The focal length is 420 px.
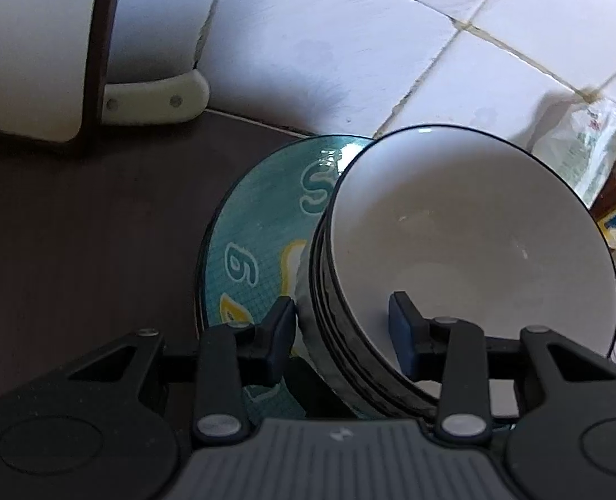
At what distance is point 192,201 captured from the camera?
22.5 cm

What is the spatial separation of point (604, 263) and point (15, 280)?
0.26 metres

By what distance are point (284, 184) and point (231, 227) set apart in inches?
1.64

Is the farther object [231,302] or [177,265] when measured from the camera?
[177,265]

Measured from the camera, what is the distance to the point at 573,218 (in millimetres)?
155

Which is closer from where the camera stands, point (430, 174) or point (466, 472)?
point (466, 472)

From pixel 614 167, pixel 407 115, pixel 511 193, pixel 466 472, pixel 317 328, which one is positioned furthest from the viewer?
pixel 614 167

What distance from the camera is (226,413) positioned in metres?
0.07

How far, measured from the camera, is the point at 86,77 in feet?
0.56

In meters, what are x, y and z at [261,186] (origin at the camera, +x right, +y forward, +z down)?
(-0.023, 0.201, -0.031)

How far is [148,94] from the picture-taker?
221 millimetres

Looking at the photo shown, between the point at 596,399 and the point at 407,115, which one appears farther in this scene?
the point at 407,115

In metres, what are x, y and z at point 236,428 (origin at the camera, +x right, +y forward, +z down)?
(-0.012, 0.064, 0.030)

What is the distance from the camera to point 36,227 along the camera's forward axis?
0.577 ft

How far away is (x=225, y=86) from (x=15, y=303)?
18.8 centimetres

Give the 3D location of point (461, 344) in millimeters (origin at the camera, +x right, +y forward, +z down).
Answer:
(34, 87, 22)

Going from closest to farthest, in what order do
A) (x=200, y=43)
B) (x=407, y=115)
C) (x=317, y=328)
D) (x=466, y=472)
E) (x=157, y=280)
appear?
1. (x=466, y=472)
2. (x=317, y=328)
3. (x=157, y=280)
4. (x=200, y=43)
5. (x=407, y=115)

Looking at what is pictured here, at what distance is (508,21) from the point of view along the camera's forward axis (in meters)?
0.22

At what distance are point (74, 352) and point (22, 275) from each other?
4.5 cm

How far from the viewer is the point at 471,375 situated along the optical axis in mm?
75

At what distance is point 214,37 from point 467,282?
20.2 cm

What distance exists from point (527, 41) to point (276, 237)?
220 mm

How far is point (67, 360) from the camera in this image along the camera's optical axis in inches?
6.11
